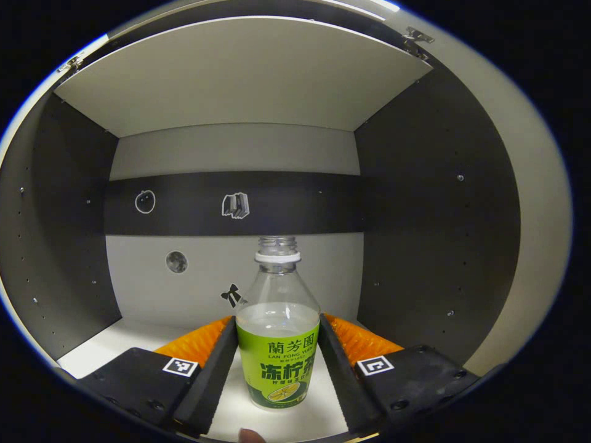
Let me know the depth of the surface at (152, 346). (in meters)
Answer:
0.201 meters.
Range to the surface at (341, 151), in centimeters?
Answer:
35.0 centimeters.
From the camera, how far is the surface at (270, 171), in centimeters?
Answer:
31.9 centimeters.
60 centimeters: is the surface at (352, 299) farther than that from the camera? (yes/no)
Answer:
No.
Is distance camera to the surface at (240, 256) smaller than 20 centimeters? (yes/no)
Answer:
No.
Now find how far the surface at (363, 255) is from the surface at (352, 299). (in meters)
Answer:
0.100 meters.
